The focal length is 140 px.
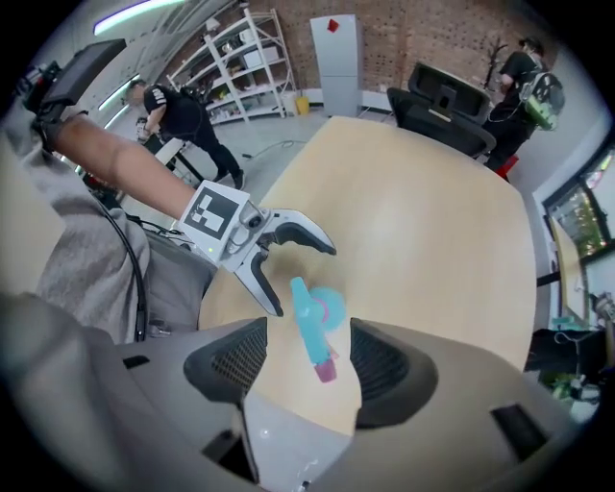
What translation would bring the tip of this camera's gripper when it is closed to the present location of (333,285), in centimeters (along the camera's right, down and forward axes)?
(6.3, 2.4, 19.5)

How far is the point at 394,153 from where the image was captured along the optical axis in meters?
0.403

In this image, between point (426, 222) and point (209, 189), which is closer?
point (209, 189)

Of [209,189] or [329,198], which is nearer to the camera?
[209,189]

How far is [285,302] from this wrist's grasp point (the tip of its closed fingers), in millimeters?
216

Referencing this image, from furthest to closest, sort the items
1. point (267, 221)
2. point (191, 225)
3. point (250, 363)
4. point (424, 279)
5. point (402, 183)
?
1. point (402, 183)
2. point (424, 279)
3. point (267, 221)
4. point (191, 225)
5. point (250, 363)

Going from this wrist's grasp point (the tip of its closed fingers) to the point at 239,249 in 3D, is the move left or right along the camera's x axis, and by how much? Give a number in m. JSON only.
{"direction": "left", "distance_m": 0.081}

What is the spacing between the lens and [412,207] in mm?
322

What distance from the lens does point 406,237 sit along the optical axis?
30.1cm

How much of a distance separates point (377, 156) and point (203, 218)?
521 millimetres

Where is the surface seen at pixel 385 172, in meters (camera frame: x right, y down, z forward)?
(0.236, -0.233, 0.379)

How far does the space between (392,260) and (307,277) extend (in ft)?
0.627

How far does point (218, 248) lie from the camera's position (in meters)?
0.154

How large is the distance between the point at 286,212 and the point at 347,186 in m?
0.267

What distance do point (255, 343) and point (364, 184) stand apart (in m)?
0.434

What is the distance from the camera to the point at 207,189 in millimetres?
153

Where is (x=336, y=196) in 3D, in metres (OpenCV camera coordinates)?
(0.081, -0.147, 0.384)

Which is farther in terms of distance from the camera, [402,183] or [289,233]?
[402,183]

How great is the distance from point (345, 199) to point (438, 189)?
0.286 meters

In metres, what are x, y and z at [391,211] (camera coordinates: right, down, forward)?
(0.212, -0.095, 0.331)

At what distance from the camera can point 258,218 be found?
18.4cm

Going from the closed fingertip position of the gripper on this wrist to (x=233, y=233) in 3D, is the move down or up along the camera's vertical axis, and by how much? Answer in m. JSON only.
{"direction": "up", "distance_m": 0.073}

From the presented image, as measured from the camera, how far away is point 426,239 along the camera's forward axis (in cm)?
28.7

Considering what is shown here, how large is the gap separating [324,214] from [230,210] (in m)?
0.257

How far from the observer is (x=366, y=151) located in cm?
42.9

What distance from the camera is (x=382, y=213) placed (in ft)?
1.099

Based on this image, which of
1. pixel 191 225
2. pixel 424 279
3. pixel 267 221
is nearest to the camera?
pixel 191 225
